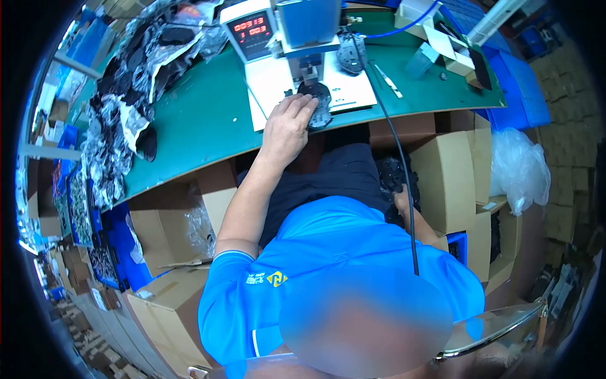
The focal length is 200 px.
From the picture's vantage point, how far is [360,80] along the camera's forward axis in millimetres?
426

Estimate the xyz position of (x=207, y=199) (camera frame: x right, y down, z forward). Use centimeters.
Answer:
(-48.8, 5.4, 78.3)

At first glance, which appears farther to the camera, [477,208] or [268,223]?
[477,208]

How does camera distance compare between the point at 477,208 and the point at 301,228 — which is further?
the point at 477,208

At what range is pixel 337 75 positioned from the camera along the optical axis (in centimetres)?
41.8

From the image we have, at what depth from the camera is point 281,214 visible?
565 millimetres

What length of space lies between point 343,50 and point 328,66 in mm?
58

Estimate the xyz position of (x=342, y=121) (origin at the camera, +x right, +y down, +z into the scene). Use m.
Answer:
(0.066, -0.160, 0.450)

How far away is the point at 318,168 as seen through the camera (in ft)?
1.997

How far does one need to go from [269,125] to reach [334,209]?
8.91 inches

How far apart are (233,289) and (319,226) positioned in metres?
0.207

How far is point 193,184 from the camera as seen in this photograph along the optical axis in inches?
45.41

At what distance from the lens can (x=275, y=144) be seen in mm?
357

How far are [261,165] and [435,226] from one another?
92.9 cm

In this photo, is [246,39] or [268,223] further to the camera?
[268,223]

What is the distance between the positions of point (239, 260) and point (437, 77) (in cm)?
72.1

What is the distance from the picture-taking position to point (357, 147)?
0.671 m

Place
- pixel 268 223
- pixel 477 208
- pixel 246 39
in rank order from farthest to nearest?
pixel 477 208
pixel 268 223
pixel 246 39

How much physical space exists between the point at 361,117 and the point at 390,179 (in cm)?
66.5

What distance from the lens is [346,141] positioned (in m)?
0.668

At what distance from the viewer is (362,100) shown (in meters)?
0.429

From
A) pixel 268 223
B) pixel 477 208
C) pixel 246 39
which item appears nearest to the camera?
pixel 246 39

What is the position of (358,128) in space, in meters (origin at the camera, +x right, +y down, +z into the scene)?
(0.158, -0.212, 0.671)
